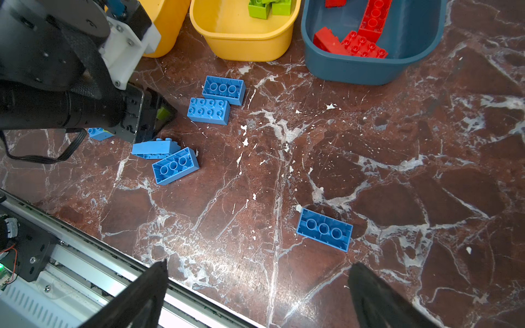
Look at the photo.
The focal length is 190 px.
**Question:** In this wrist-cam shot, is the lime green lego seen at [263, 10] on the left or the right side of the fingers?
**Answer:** For the lime green lego seen at [263, 10], it's right.

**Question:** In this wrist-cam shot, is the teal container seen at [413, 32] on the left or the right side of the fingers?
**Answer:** For the teal container seen at [413, 32], it's right.

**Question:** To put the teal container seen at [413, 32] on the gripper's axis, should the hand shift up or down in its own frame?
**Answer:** In the gripper's own frame, pointing straight at the teal container seen at [413, 32] requires the gripper to move up.

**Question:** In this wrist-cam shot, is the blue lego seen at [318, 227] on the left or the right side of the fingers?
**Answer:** For the blue lego seen at [318, 227], it's right.

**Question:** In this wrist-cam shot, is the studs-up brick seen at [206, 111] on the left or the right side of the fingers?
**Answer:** For the studs-up brick seen at [206, 111], it's left.

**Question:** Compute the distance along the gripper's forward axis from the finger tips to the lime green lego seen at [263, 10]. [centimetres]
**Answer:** About 32.7 cm, forward only.

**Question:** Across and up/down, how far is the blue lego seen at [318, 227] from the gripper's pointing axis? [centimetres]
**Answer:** The alignment correction needed for the blue lego seen at [318, 227] in the gripper's frame is 8.5 cm to the right and 9.2 cm down.

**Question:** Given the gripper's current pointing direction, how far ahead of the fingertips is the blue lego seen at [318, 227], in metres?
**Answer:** About 0.122 m.

